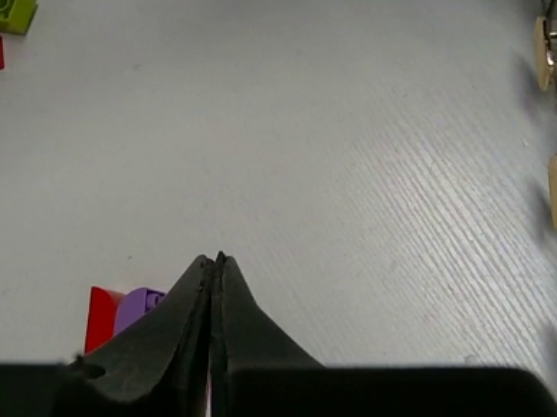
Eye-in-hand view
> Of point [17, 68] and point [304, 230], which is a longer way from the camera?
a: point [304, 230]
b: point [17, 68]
b: point [17, 68]
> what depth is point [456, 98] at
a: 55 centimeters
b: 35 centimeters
b: 35 centimeters
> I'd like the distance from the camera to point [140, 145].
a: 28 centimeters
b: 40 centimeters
b: 40 centimeters
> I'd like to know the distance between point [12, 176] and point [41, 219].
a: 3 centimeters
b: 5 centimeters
b: 5 centimeters
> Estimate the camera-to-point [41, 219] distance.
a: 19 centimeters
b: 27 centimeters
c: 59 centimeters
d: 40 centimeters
d: 40 centimeters
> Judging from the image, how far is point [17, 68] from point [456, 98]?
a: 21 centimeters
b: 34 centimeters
b: 34 centimeters
